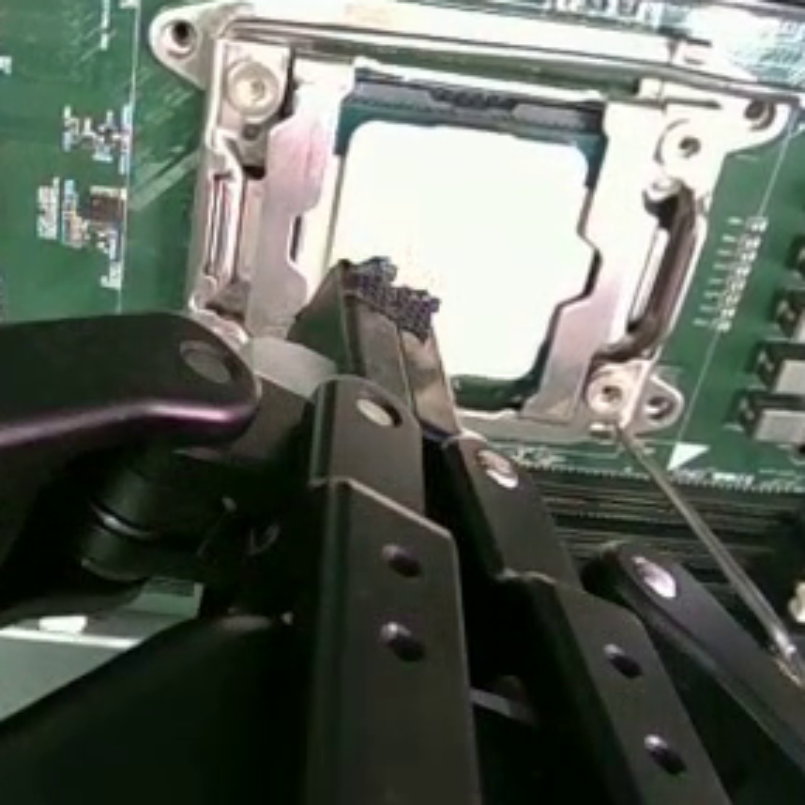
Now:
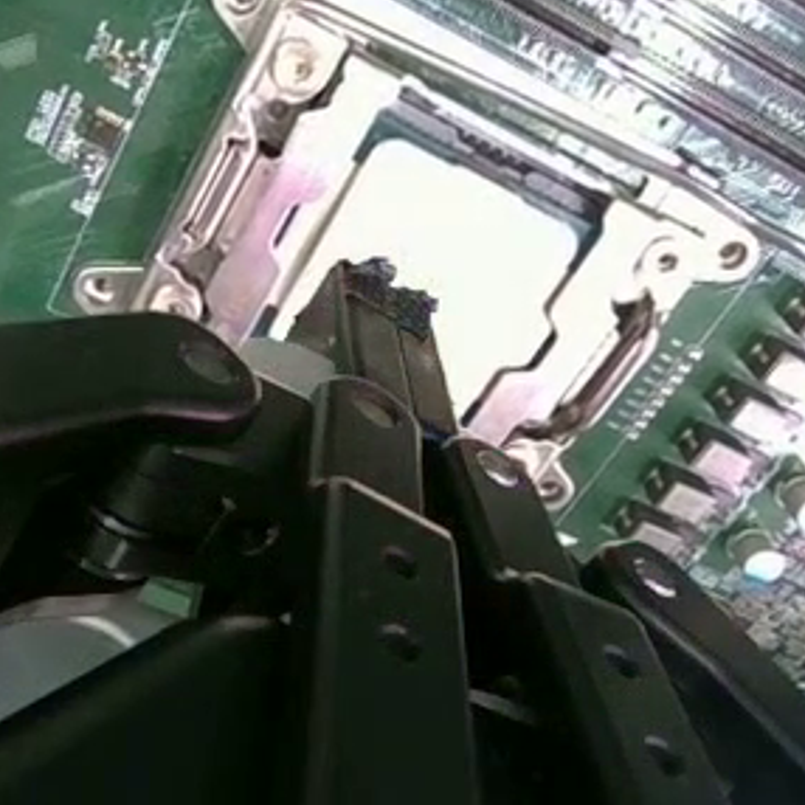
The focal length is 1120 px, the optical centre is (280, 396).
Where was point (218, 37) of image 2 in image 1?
[173, 86]
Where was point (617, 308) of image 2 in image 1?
[654, 207]
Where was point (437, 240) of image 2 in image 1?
[447, 205]
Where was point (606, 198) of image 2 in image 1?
[601, 105]
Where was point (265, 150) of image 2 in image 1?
[252, 173]
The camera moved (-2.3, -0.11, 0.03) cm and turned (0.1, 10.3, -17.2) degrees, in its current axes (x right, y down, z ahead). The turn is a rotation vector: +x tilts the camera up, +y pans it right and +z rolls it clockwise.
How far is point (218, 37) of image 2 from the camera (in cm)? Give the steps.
Same point in image 1: (173, 86)
Lens distortion: small
Without the rotation = (173, 86) rotated by (-0.1, -10.3, 17.2) degrees = (68, 31)
Parallax in x = 68 − 218 = -150 px
Pixels from centre = 68 − 280 = -212 px
Depth = (focal length × move right − pixels from centre × move ahead) / parallax = (1120 × (-2.3) − (-212) × 0.03) / (-150) = (-2576 − (-6.36)) / (-150) = -2569.64 / (-150) = 17.1 cm
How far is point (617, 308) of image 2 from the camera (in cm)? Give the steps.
Same point in image 1: (654, 207)
Lens distortion: small
Without the rotation = (654, 207) rotated by (-0.1, -10.3, 17.2) degrees = (480, 302)
Parallax in x = 480 − 617 = -137 px
Pixels from centre = 480 − 280 = 200 px
Depth = (focal length × move right − pixels from centre × move ahead) / parallax = (1120 × (-2.3) − 200 × 0.03) / (-137) = (-2576 − 6) / (-137) = -2582 / (-137) = 18.8 cm
